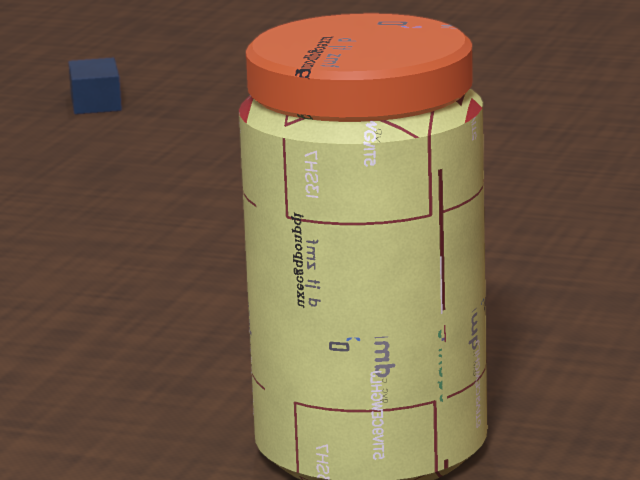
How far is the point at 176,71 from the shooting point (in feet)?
3.914

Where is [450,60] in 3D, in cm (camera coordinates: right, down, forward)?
(3.8, -5.2, 72.3)

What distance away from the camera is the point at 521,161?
41.26 inches

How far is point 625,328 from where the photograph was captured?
2.861 ft

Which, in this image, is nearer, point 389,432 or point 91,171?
point 389,432

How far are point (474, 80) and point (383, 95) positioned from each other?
0.453 meters

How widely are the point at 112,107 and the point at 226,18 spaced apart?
163 mm

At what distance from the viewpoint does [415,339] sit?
0.738 m

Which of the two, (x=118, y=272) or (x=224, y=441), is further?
(x=118, y=272)

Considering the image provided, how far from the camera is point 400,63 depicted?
2.354 feet

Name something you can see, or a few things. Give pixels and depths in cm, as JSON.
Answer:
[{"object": "jar", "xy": [365, 247], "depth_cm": 72.5}]

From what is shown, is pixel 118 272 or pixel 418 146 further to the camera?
pixel 118 272

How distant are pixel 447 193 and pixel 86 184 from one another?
33.8 centimetres

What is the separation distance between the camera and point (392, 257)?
0.727 m

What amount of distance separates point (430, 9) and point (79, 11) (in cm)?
18.2

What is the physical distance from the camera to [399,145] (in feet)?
2.349

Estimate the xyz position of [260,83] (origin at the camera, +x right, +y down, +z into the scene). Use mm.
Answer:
(-17, -45, 728)

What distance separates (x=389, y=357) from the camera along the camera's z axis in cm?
73.7
